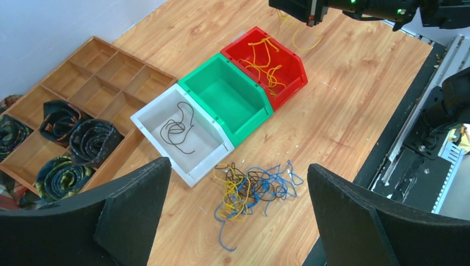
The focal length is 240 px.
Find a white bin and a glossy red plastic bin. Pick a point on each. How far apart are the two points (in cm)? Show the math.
White bin: pixel (206, 141), depth ≈ 53.8 cm
Glossy red plastic bin: pixel (291, 75), depth ≈ 58.3 cm
Offset in the image plane ≈ 25.6 cm
Depth offset = 58.3 - 53.8 = 4.5 cm
Straight-line distance = sqrt(offset in the image plane^2 + depth offset^2) = sqrt(25.6^2 + 4.5^2) = 26.0 cm
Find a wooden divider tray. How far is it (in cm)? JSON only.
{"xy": [103, 80], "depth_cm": 55.7}
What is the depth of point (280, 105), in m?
0.547
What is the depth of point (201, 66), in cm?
52.6
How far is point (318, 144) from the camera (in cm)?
54.1
